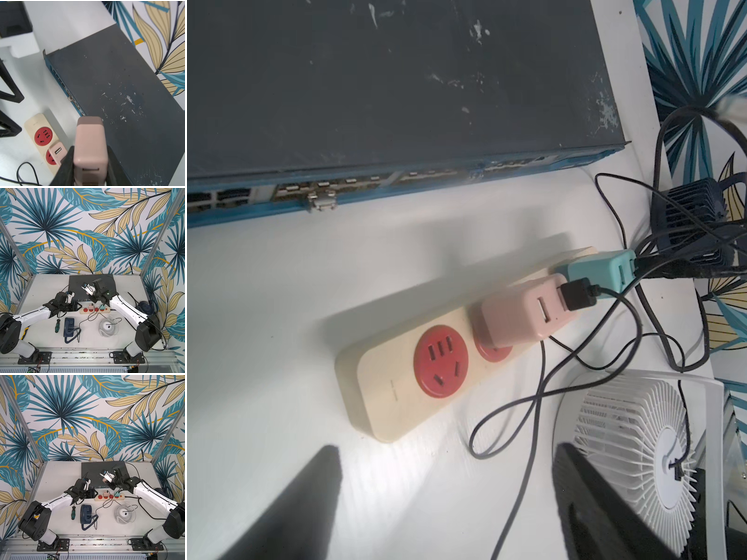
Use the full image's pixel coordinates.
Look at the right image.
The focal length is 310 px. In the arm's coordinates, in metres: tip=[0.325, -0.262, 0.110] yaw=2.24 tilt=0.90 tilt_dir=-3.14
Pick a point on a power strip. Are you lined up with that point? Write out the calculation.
Power strip: pixel (381, 388)
Spot straight below the gripper: (352, 414)
Error right in the image ≈ 0.010 m
Error up in the image ≈ 0.013 m
Image right, in the arm's axes = (cos(yaw), sin(yaw)) = (cos(2.24), sin(2.24)) = (-0.620, 0.784)
Image up, in the arm's axes = (-sin(yaw), cos(yaw)) = (-0.784, -0.620)
Move = error right · image right + error up · image up = 0.010 · (-0.620, 0.784) + 0.013 · (-0.784, -0.620) = (-0.016, 0.000) m
Target = tip + move = (0.325, -0.262) + (-0.016, 0.000) = (0.309, -0.262) m
Length of the move = √((-0.016)² + 0.000²) = 0.016 m
Lined up (within 0.02 m)? 0.016 < 0.02, so yes
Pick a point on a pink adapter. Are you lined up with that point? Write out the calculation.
Pink adapter: pixel (522, 311)
Spot straight below the gripper: (352, 414)
Error right in the image ≈ 0.064 m
Error up in the image ≈ 0.047 m
Image right, in the arm's axes = (cos(yaw), sin(yaw)) = (cos(2.24), sin(2.24)) = (-0.620, 0.784)
Image up, in the arm's axes = (-sin(yaw), cos(yaw)) = (-0.784, -0.620)
Move = error right · image right + error up · image up = 0.064 · (-0.620, 0.784) + 0.047 · (-0.784, -0.620) = (-0.077, 0.021) m
Target = tip + move = (0.325, -0.262) + (-0.077, 0.021) = (0.248, -0.241) m
Length of the move = √((-0.077)² + 0.021²) = 0.080 m
Lined up (within 0.02 m)? 0.080 ≥ 0.02, so no
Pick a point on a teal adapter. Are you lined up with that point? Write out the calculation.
Teal adapter: pixel (599, 269)
Spot straight below the gripper: (352, 414)
Error right in the image ≈ 0.145 m
Error up in the image ≈ 0.078 m
Image right, in the arm's axes = (cos(yaw), sin(yaw)) = (cos(2.24), sin(2.24)) = (-0.620, 0.784)
Image up, in the arm's axes = (-sin(yaw), cos(yaw)) = (-0.784, -0.620)
Move = error right · image right + error up · image up = 0.145 · (-0.620, 0.784) + 0.078 · (-0.784, -0.620) = (-0.151, 0.065) m
Target = tip + move = (0.325, -0.262) + (-0.151, 0.065) = (0.174, -0.197) m
Length of the move = √((-0.151)² + 0.065²) = 0.164 m
Lined up (within 0.02 m)? 0.164 ≥ 0.02, so no
